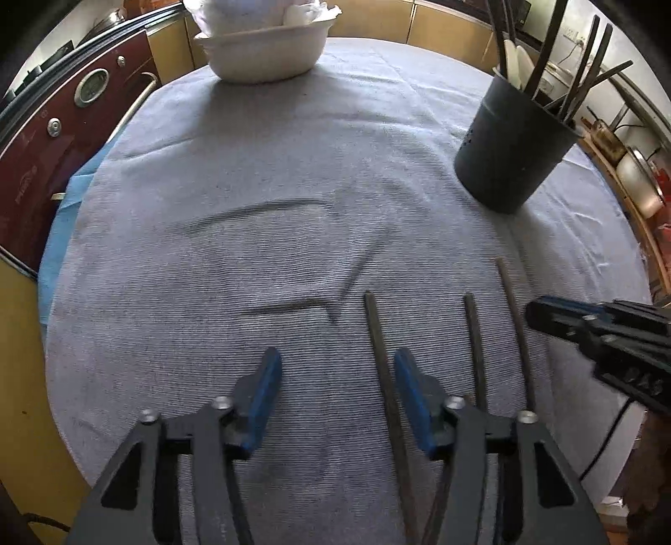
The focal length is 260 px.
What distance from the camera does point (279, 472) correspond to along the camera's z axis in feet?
0.345

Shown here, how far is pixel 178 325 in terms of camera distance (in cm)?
12.8

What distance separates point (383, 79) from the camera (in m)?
0.253

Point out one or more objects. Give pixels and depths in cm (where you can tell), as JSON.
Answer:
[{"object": "white bowl", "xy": [264, 50]}, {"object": "dark red oven", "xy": [63, 125]}, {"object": "table", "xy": [252, 201], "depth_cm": 16.1}, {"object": "black holder", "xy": [511, 155], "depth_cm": 12.8}]

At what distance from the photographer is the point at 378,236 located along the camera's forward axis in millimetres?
157

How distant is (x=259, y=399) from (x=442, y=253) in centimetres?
13.7

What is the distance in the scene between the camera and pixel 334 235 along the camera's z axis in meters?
0.155

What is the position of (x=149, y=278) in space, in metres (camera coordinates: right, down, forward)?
(-0.122, -0.007, 0.137)

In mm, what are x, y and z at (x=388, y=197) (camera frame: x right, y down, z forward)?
(37, -63, 169)

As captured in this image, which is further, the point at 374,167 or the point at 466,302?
the point at 374,167

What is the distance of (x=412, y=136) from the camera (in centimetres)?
20.1

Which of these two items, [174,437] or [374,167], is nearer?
[174,437]

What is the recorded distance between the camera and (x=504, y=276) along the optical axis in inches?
6.05

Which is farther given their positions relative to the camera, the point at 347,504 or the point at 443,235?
the point at 443,235

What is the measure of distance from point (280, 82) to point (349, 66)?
113 millimetres

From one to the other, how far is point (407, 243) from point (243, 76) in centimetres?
28.1

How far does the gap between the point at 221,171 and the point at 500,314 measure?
22.5 centimetres

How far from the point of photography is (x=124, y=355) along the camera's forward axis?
11.8 cm
